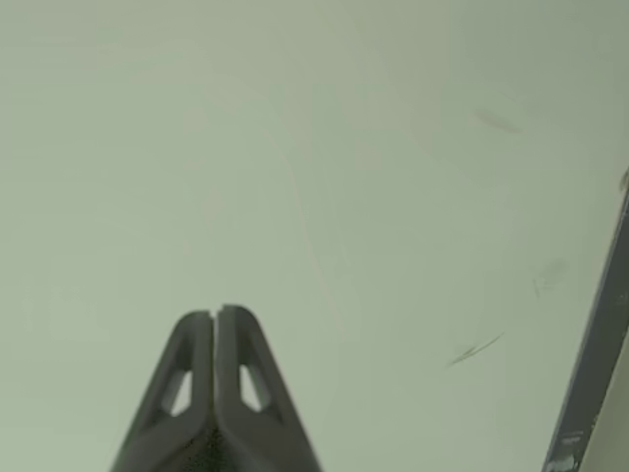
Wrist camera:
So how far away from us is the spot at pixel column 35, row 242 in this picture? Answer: Around 542mm.
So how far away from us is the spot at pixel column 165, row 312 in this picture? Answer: Around 610mm.
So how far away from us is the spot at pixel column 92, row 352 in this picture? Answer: Around 607mm.
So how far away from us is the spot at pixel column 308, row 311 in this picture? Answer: Around 670mm.
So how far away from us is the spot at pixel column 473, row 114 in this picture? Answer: Around 610mm.
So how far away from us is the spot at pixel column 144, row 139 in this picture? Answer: Around 529mm.
